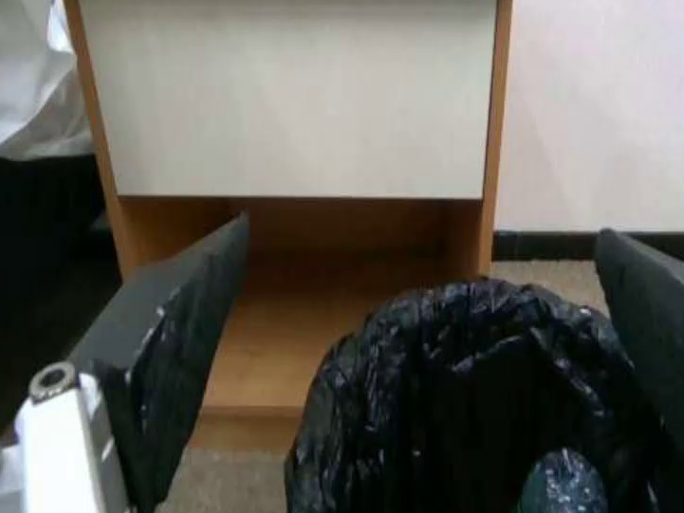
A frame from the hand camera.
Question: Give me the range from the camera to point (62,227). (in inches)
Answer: 22.2 inches

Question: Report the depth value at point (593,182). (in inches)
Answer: 32.4 inches

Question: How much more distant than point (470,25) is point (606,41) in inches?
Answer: 14.0 inches

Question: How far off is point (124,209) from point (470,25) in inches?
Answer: 14.1 inches

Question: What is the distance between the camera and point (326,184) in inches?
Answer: 17.6 inches

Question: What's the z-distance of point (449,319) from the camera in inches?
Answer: 13.6 inches

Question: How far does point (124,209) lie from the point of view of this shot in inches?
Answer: 19.1 inches

